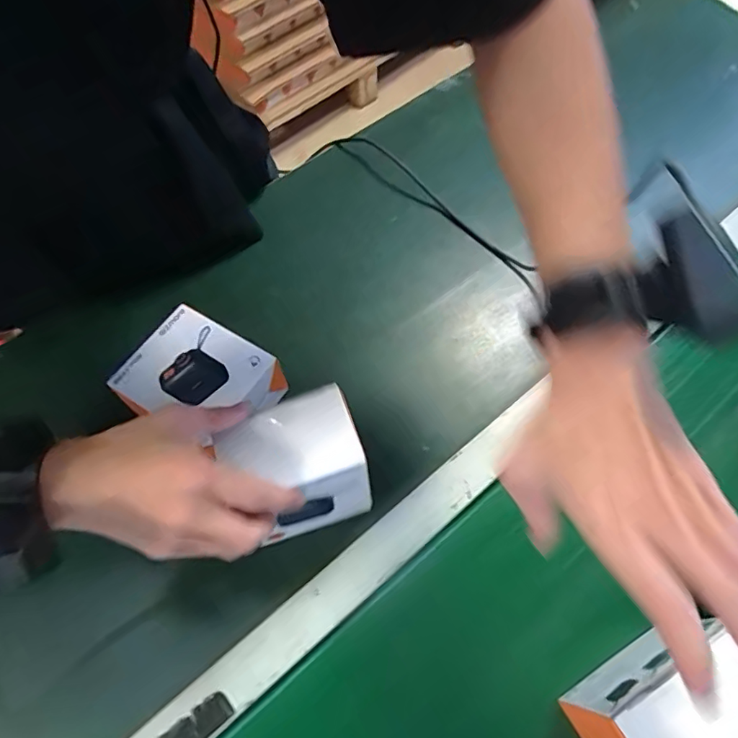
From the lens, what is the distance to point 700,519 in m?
0.240

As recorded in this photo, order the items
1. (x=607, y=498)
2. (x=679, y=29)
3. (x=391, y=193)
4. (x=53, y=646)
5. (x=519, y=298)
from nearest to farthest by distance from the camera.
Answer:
(x=607, y=498) → (x=53, y=646) → (x=519, y=298) → (x=391, y=193) → (x=679, y=29)

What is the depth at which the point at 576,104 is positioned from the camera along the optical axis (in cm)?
28.0

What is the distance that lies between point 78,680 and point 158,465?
26.0cm

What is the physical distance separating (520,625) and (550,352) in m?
0.394

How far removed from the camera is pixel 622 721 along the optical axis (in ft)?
0.950

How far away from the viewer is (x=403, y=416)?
1.679 feet

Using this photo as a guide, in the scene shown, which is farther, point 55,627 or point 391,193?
point 391,193

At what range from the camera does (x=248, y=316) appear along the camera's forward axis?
1.840 feet

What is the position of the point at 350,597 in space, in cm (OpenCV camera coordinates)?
(-1.5, 18.2, 41.8)

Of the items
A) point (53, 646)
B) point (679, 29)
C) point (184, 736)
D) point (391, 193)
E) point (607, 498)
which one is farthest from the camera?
point (679, 29)

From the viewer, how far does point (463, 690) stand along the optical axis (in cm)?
54.3

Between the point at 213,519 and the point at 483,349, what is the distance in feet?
1.049

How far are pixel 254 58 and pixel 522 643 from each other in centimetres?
72.2

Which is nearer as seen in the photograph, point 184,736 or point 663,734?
point 663,734

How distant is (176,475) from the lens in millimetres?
314

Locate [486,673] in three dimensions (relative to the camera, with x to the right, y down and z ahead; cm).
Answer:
(12.2, 31.4, 54.0)

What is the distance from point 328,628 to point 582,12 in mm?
435

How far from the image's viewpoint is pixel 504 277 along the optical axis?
1.837 ft

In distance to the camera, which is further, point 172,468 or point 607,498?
point 172,468

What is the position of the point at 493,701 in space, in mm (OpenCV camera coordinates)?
(126, 337, 530)

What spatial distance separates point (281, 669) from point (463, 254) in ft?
1.422

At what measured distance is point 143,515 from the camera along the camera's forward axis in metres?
0.304
